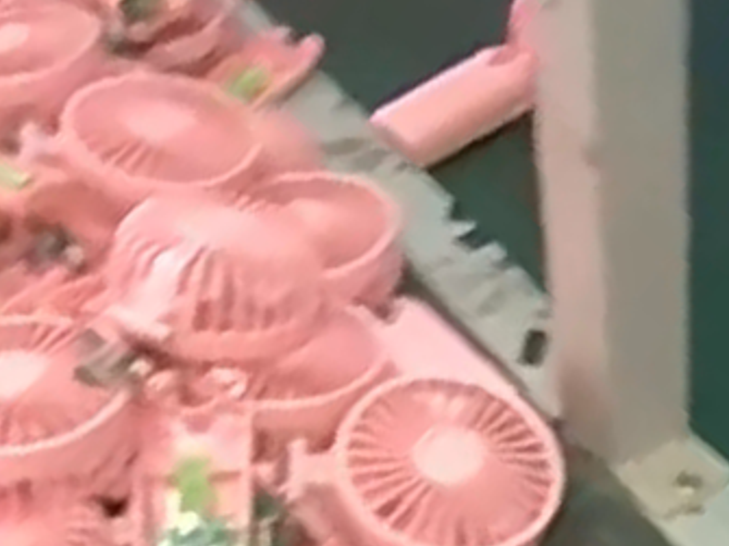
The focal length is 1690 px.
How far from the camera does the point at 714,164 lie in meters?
0.858

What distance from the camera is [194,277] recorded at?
0.688 meters

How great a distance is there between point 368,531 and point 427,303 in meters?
0.182

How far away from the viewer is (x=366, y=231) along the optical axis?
79.3cm

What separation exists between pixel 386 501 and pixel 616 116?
0.168 m

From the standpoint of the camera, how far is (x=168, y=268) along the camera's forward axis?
0.693 metres

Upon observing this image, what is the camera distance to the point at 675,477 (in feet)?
2.272

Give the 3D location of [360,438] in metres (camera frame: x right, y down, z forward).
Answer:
(-0.002, 0.064, 0.651)

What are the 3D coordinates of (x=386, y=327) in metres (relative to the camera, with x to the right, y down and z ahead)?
(0.010, 0.024, 0.761)

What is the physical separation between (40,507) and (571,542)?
0.207m

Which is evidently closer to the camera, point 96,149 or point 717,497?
point 717,497

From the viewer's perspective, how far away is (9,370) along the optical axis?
2.177 feet

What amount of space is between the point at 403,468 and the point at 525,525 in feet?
0.171

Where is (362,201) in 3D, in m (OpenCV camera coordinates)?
(-0.001, -0.034, 0.808)

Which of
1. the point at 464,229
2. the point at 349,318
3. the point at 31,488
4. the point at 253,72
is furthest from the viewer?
the point at 253,72

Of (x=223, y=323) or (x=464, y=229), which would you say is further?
(x=464, y=229)

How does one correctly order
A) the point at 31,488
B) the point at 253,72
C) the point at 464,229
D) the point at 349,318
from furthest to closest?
the point at 253,72, the point at 464,229, the point at 349,318, the point at 31,488

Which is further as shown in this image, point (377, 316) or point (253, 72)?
point (253, 72)

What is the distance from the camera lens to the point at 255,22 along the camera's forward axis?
992 millimetres

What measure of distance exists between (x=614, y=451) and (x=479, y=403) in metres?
0.063

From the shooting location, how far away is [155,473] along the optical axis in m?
0.678

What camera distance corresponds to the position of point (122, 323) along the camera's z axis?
0.697m

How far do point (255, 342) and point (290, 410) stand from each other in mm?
39
